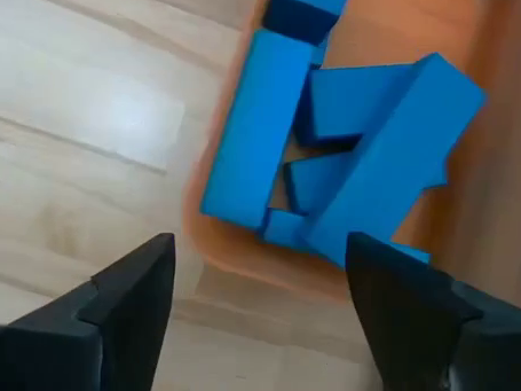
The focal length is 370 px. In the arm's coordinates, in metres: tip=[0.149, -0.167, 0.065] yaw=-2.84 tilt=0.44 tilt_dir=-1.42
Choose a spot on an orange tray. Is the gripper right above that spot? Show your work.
Orange tray: at (447, 25)
Spot straight below the gripper: (233, 236)
Offset right in the picture ≈ 0.115 m
Offset up in the picture ≈ 0.112 m
Picture right, in the arm's axes = (cos(yaw), sin(yaw)) = (cos(-2.84), sin(-2.84)) = (-0.955, -0.297)
Picture up, in the arm's axes = (-sin(yaw), cos(yaw)) = (0.297, -0.955)
Move = offset right × picture right + offset up × picture up = 0.115 × (-0.955, -0.297) + 0.112 × (0.297, -0.955) = (-0.077, -0.141) m
Goal = tip + move = (0.149, -0.167) + (-0.077, -0.141) = (0.072, -0.308) m
Length of the move = √((-0.077)² + (-0.141)²) = 0.161 m
Lined up (within 0.02 m)? 0.161 ≥ 0.02, so no
